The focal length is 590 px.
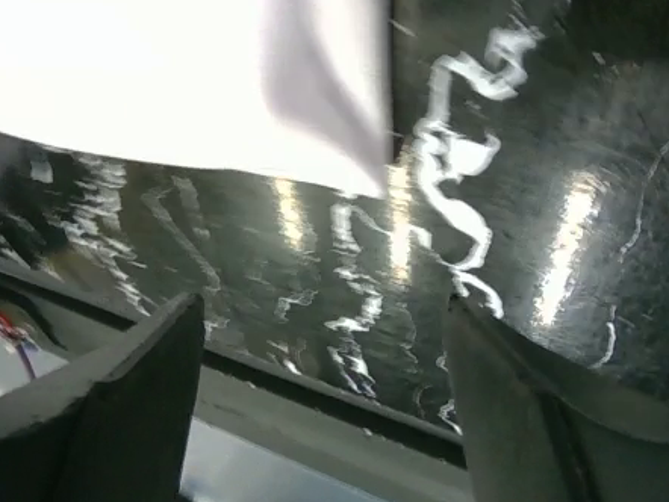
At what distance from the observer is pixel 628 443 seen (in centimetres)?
6.0

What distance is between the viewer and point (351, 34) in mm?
162

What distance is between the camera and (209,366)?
0.421 m

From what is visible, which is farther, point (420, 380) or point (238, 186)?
point (420, 380)

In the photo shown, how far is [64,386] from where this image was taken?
3.48 inches

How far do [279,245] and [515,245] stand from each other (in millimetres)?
105

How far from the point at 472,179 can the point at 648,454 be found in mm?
136

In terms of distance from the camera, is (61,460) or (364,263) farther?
(364,263)

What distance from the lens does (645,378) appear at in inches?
8.73

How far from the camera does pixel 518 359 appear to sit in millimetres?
99

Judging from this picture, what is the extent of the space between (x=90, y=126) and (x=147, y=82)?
0.047m

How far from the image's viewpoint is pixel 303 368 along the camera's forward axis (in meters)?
0.352

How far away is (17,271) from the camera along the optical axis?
0.454 m

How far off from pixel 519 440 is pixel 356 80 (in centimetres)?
11.6

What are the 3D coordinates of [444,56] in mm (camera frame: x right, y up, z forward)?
(29, 52, 156)

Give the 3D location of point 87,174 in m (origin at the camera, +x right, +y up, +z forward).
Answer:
(-0.122, 0.038, 0.288)

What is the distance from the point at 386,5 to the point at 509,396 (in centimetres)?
10.4

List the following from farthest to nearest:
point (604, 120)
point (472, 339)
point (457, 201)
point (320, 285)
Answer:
1. point (320, 285)
2. point (457, 201)
3. point (604, 120)
4. point (472, 339)

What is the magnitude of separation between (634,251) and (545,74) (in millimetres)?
66

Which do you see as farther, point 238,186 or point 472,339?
point 238,186

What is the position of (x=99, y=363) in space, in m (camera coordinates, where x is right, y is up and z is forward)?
(-0.039, -0.019, 0.098)

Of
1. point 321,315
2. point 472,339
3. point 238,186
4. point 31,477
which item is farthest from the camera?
point 321,315

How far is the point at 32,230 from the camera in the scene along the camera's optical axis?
0.377m
